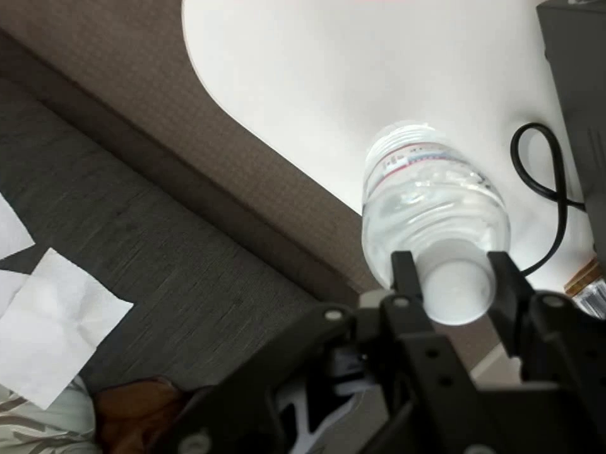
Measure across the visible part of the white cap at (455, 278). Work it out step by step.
Actual size ≈ 2.9 cm
Opposite edges: (449, 240), (464, 323)
Size in pixels = sqrt((464 - 449)^2 + (323 - 240)^2) = 84 px
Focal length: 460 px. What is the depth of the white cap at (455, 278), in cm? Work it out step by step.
Depth = focal length * actual size / size in pixels = 460 * 2.9 / 84 = 15.9 cm
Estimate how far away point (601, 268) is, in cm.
39.0
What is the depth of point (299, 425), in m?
0.101
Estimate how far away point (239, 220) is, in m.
1.051
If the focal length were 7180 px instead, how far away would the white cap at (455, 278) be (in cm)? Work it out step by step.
Depth = focal length * actual size / size in pixels = 7180 * 2.9 / 84 = 247.9 cm
